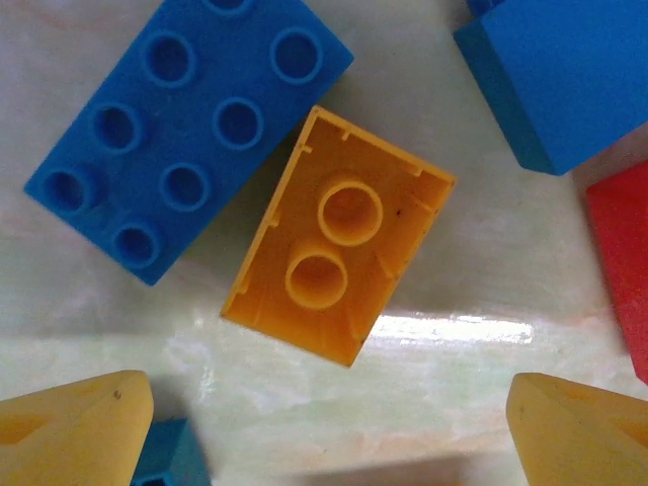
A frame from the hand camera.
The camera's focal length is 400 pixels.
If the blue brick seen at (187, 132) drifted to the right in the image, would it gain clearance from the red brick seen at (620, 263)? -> no
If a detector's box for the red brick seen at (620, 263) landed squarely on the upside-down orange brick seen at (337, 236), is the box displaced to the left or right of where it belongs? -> left
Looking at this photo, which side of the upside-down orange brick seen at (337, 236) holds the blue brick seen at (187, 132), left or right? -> left
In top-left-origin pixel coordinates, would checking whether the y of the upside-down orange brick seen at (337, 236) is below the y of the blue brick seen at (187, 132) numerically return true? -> no
